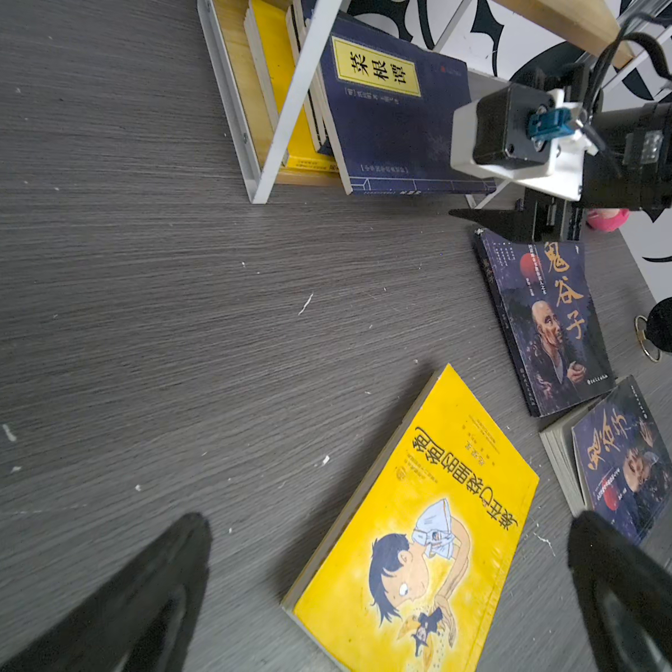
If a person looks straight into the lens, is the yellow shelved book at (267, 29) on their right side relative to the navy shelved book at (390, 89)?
yes
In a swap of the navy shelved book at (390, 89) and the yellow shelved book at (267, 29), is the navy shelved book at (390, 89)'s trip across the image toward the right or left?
left
